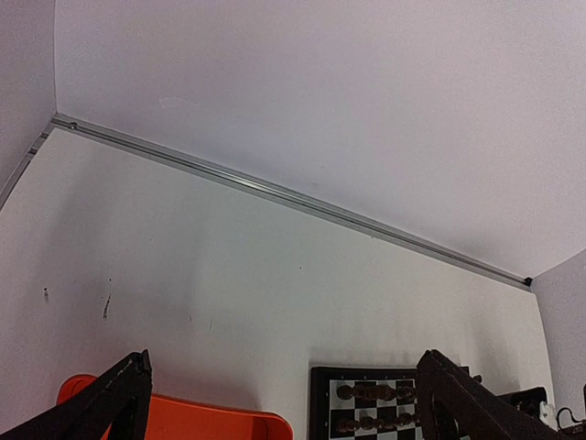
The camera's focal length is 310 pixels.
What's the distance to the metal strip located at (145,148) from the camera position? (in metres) 0.379 meters
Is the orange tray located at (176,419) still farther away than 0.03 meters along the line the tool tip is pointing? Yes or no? yes
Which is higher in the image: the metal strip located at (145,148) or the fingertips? the metal strip located at (145,148)
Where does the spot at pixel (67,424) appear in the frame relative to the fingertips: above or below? below
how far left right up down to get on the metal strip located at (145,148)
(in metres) left by 0.185 meters / up by 0.005 meters
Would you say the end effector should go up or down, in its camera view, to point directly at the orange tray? down
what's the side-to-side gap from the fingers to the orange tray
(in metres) left by 0.095 meters
